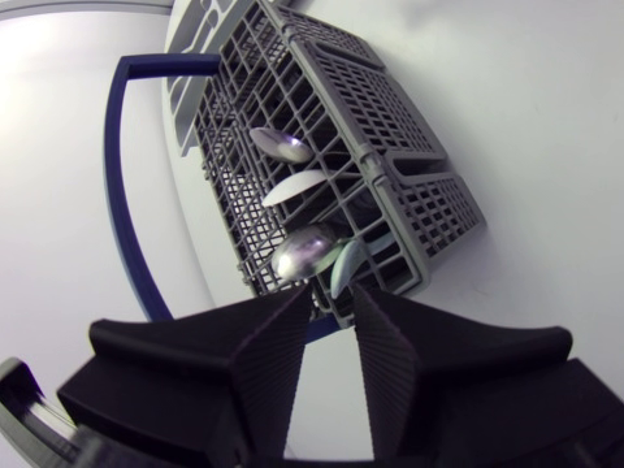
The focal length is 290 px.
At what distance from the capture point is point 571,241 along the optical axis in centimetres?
14.8

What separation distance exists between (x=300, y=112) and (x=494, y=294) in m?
0.197

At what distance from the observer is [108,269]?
0.539 meters

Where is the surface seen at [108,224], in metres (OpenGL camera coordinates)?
(-0.481, 0.013, -0.575)

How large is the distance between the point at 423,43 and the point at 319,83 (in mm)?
133

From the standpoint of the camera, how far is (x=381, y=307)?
0.073 m

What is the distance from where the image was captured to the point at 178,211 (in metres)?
0.700

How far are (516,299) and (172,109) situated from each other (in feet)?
2.010

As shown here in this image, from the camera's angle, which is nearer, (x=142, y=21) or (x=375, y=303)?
(x=375, y=303)

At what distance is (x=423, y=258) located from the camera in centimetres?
11.9

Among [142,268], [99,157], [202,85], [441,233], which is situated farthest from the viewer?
[99,157]

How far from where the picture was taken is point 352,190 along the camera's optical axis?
5.34 inches

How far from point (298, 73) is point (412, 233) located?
0.110 meters

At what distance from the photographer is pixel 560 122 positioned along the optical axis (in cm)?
13.7

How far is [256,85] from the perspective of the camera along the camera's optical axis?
17.3 cm

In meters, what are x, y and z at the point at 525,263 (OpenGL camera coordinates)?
(0.158, -0.025, -0.177)

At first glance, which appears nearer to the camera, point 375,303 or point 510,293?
point 375,303
